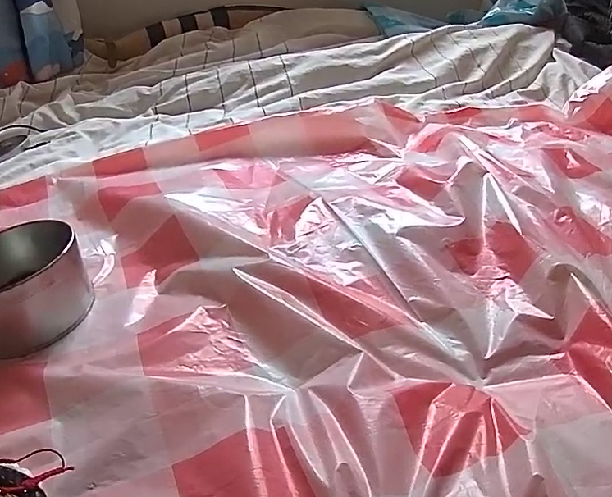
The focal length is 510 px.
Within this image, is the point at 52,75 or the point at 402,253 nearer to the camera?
the point at 402,253

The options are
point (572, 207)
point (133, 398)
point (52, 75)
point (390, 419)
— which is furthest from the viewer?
point (52, 75)

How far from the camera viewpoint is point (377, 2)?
120.8cm

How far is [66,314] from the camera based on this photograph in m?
0.30

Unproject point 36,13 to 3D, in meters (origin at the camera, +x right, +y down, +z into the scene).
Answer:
(-0.502, -0.521, 0.855)

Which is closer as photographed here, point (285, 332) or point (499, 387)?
point (499, 387)

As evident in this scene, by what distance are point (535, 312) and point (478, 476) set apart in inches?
5.34

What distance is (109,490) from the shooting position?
7.39 inches

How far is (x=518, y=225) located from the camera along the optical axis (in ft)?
1.16

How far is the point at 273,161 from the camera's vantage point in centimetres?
51.2

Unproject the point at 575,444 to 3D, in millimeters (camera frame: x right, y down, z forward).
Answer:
(126, 77, 193)

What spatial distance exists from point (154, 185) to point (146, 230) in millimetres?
84

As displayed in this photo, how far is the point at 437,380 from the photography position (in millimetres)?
251

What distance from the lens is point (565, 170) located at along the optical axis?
1.533ft

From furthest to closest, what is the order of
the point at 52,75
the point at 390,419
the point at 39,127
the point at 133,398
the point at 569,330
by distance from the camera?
the point at 52,75
the point at 39,127
the point at 569,330
the point at 133,398
the point at 390,419

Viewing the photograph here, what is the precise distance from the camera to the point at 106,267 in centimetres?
36.9

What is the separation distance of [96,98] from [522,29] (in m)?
0.88

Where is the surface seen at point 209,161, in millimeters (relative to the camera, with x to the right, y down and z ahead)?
(-97, -94, 522)

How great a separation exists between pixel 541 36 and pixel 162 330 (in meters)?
1.05

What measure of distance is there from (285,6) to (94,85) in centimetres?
52.6

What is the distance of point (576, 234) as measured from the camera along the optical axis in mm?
360

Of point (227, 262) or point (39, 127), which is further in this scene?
point (39, 127)

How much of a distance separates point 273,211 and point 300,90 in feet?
1.43
